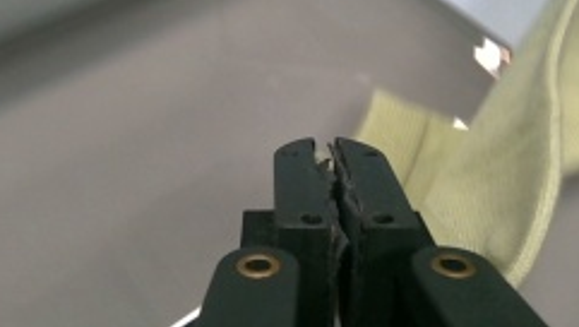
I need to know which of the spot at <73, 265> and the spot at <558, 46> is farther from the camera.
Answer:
The spot at <558, 46>
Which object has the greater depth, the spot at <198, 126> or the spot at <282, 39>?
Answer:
The spot at <282, 39>
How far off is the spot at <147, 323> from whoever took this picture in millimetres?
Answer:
Approximately 120 mm
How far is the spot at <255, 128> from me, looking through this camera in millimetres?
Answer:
Approximately 154 mm
